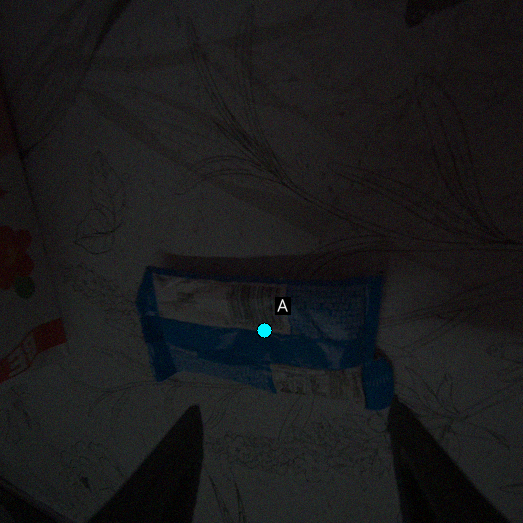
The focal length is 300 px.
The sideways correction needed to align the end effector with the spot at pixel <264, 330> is 1.2 centimetres to the left.
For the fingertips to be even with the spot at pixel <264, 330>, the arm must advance 4.4 centimetres.
